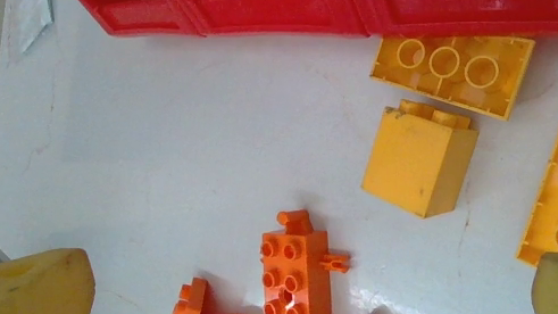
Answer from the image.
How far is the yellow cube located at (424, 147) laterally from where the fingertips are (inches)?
1.8 inches to the right, roughly.
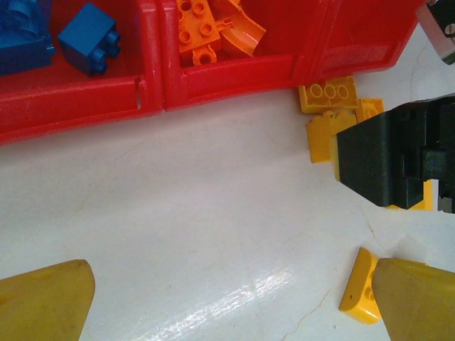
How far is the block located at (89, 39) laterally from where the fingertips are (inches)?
3.4 inches to the left, roughly.
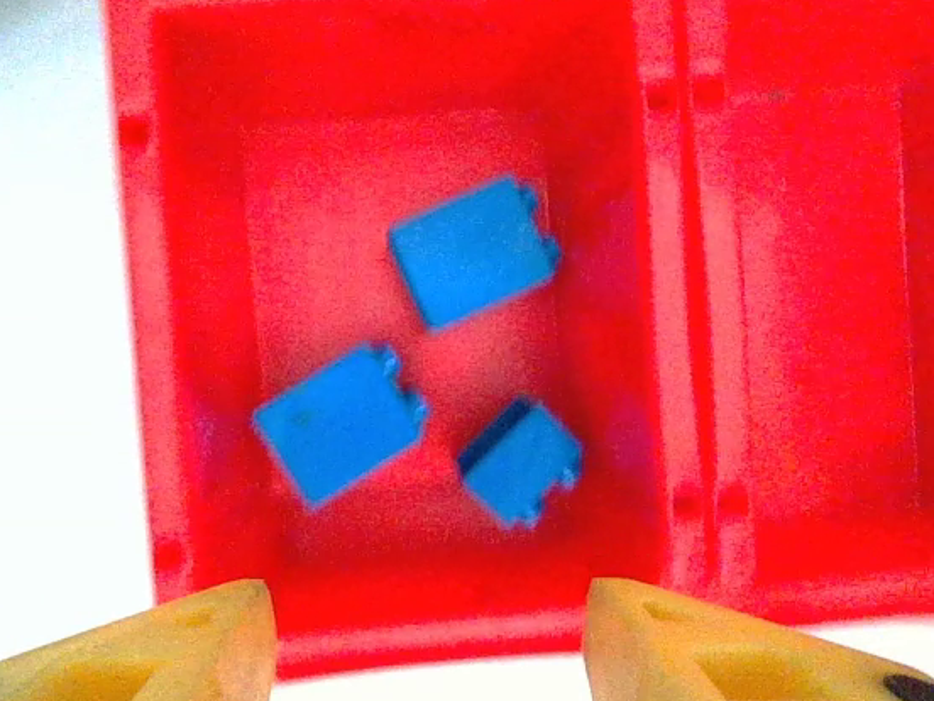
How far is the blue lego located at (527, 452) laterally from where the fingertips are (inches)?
1.1 inches to the right, roughly.
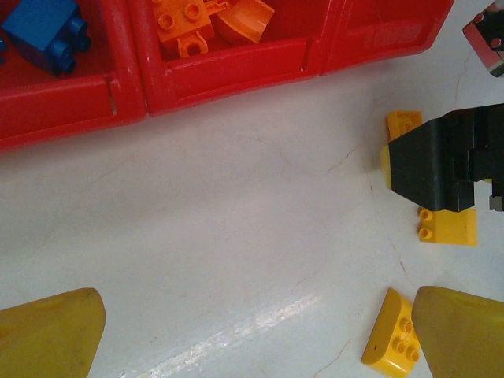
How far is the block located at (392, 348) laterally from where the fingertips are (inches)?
4.0 inches to the right, roughly.
